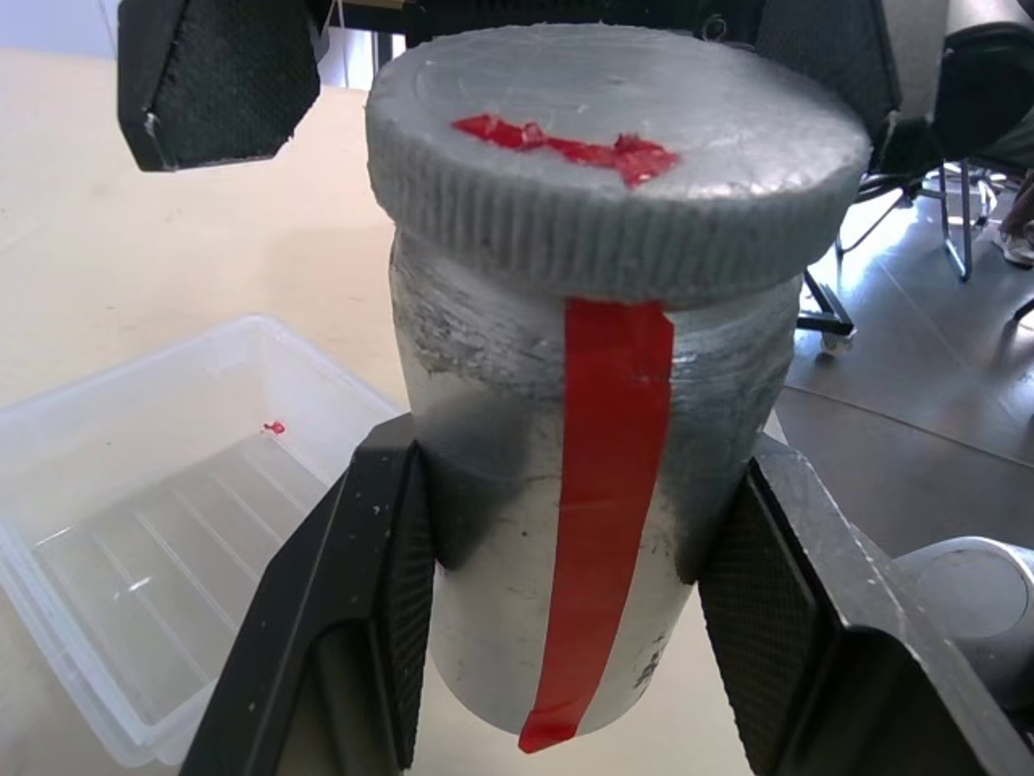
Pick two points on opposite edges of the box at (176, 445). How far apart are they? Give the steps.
True size: about 13.1 cm
Endpoints: (45, 660), (256, 317)
Size in pixels = sqrt((256 - 45)^2 + (660 - 317)^2) = 403 px
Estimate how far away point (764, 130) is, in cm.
6.0
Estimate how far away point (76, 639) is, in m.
0.16
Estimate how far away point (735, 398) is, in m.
0.06
